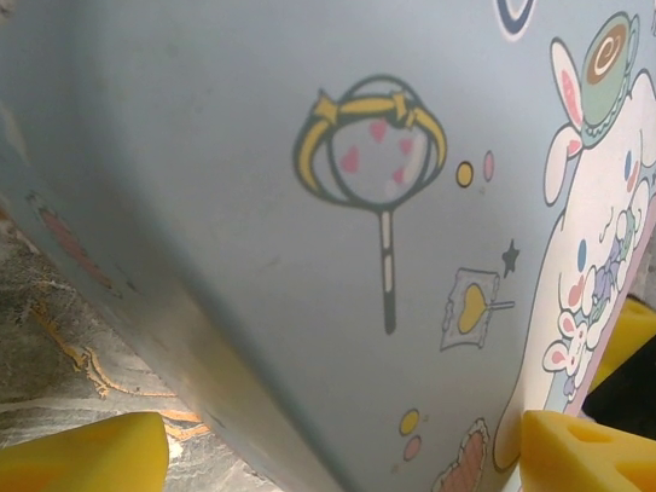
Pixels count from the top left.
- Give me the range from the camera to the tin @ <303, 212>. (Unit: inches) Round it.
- 2 in
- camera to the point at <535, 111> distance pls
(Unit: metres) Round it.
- 0.07 m
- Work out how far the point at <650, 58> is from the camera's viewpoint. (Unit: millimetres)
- 108 mm
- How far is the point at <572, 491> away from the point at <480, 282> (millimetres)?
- 36 mm
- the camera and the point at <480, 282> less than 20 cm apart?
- yes
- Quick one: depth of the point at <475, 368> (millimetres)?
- 71 mm
